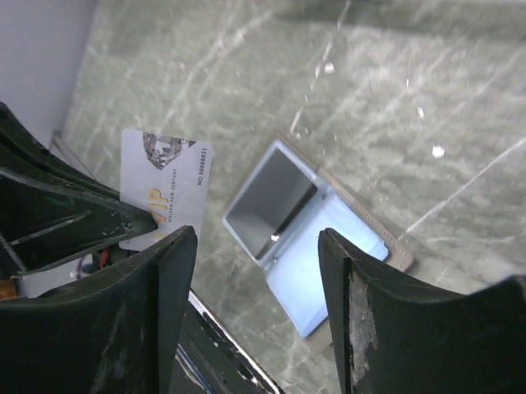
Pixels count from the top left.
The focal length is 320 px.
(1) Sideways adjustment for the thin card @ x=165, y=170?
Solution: 6.2 cm to the left
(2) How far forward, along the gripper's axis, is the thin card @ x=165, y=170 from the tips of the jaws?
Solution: Around 5.8 cm
